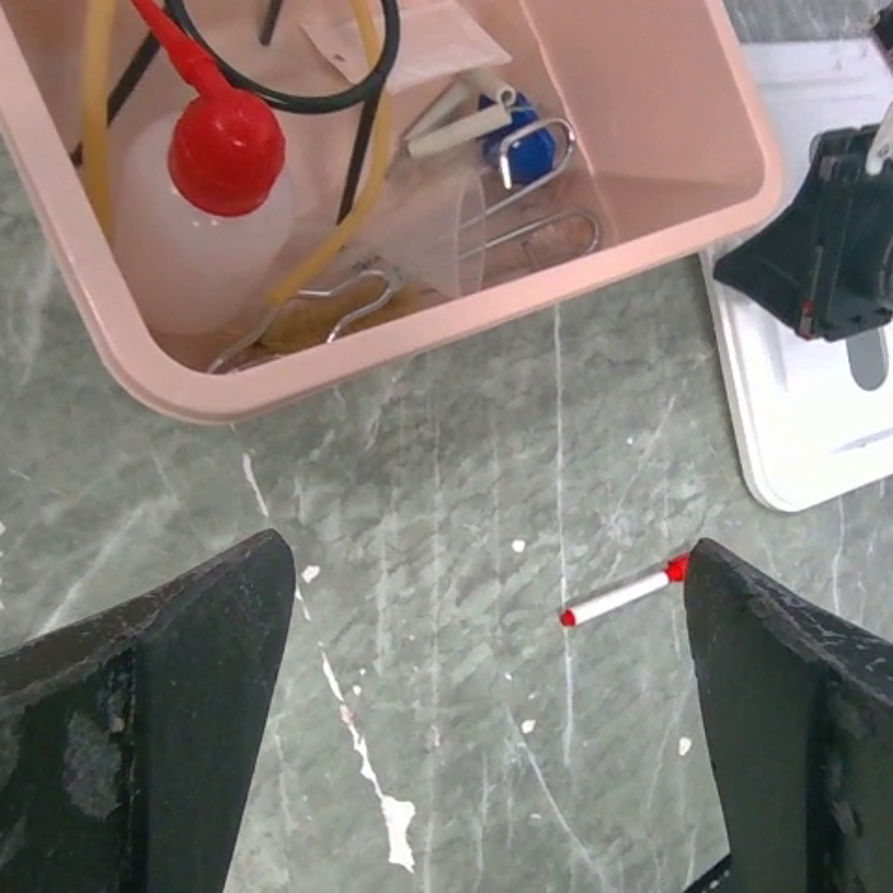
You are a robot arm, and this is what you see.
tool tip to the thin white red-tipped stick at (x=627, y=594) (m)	0.32
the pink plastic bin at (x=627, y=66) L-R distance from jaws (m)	right by 0.06
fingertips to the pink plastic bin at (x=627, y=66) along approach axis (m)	0.32
